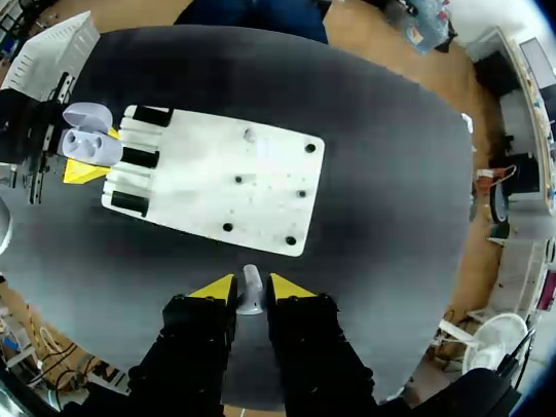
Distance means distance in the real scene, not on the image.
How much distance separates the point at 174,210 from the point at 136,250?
3.48 inches

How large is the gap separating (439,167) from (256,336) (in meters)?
0.423

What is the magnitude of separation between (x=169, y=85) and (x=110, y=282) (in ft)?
1.058

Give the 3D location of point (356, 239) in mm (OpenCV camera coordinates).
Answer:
(112, 45, 296)

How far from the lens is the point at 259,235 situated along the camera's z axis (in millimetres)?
273

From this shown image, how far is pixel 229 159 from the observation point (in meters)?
0.267

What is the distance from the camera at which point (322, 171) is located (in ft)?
0.944

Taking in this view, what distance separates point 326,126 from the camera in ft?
0.947

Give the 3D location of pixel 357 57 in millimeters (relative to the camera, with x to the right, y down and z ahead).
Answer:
(146, -263, 296)

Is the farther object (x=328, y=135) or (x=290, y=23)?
(x=290, y=23)

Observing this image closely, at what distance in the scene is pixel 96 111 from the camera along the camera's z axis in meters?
0.095

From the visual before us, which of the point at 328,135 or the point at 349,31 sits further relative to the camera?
the point at 349,31

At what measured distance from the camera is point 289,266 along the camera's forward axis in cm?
28.4

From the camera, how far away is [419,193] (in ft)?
1.022

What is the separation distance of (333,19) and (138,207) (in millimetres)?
1699

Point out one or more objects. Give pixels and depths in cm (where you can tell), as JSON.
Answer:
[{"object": "white board", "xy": [221, 180], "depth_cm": 26.6}, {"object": "earbud case", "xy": [86, 143], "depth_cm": 10.4}, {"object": "white basket", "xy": [56, 47]}, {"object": "small pale earbud", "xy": [249, 285]}]

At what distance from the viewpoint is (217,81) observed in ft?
0.883

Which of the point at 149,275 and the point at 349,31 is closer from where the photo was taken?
the point at 149,275
